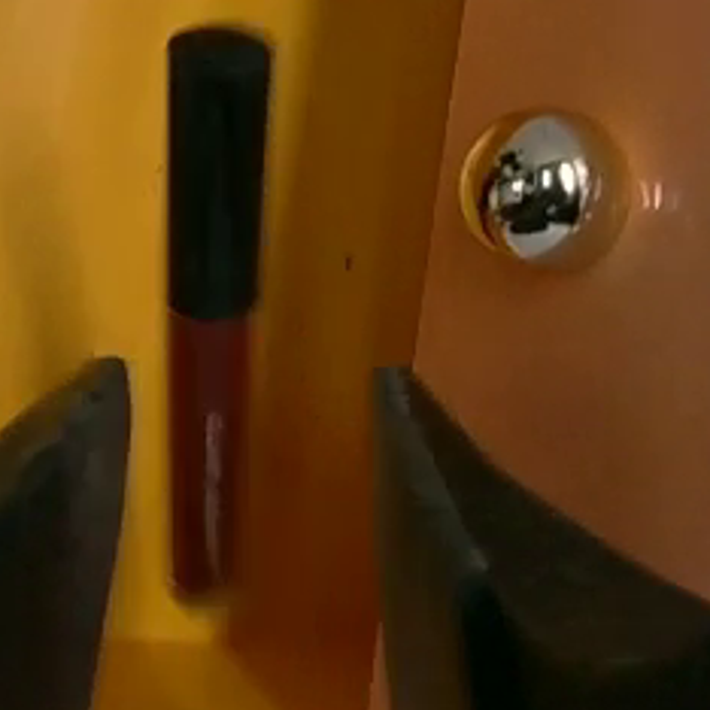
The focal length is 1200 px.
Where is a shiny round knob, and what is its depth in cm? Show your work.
Position in the image: (544, 186)
Endpoints: (462, 189), (626, 189)
Span in the image = 626 - 462 = 164 px
Real span ≈ 2.2 cm
Depth = focal length × real span / span in the image = 1200 × 2.2 / 164 = 16.1 cm
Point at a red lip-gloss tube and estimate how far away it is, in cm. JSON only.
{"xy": [226, 65], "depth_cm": 13.7}
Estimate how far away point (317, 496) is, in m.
0.272
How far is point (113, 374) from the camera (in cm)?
13.8
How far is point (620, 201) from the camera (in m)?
0.157
